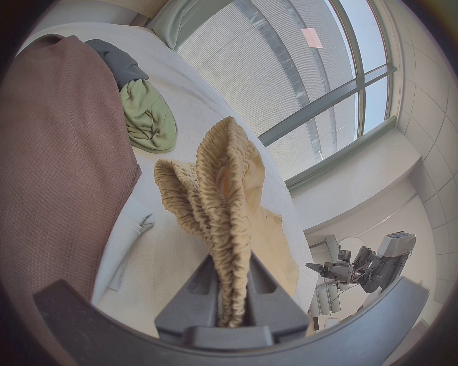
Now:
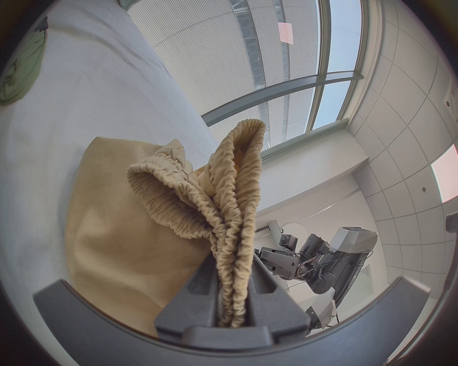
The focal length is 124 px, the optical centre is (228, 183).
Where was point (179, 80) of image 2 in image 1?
[236, 110]
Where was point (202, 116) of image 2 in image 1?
[259, 137]
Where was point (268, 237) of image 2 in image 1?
[325, 252]
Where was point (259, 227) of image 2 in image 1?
[315, 243]
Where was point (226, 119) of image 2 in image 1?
[280, 138]
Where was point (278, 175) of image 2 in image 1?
[335, 187]
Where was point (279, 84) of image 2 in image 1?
[324, 97]
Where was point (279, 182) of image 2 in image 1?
[336, 194]
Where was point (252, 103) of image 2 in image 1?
[302, 120]
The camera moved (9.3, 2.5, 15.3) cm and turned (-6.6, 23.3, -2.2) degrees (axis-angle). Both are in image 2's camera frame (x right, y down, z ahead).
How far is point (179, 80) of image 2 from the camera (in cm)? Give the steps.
Same point in image 1: (236, 110)
Lens distortion: too large to triangulate
Depth by eye ≈ 85.0 cm
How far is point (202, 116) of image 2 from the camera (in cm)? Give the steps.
Same point in image 1: (259, 137)
Lens distortion: too large to triangulate
Depth by eye ≈ 127.1 cm
